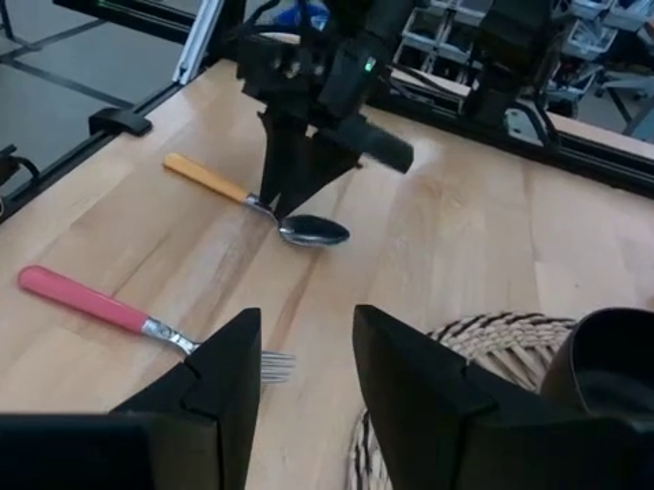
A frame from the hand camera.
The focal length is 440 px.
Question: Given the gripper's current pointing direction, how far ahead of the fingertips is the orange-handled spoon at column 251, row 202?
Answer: 0.293 metres along the approach axis.

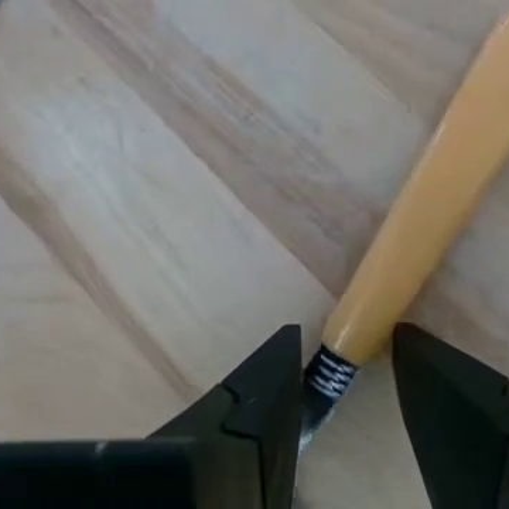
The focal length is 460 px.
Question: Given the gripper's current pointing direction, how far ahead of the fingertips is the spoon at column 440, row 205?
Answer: 0.006 metres along the approach axis.

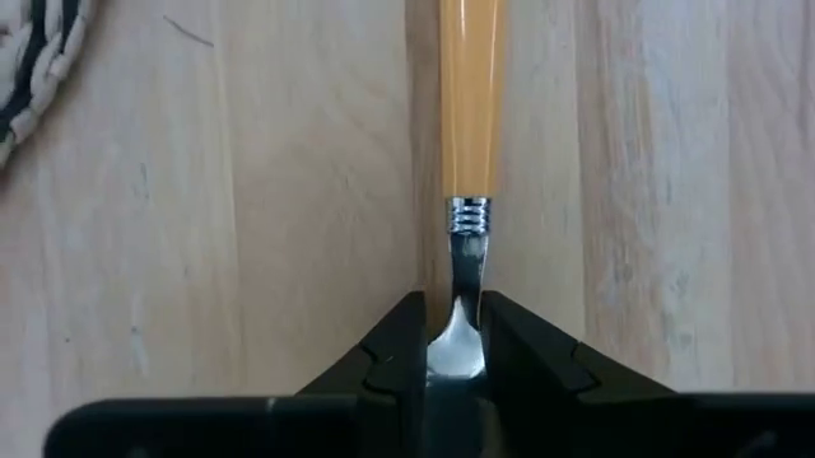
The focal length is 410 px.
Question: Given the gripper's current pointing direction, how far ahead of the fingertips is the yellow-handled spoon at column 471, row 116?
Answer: 0.008 metres along the approach axis.

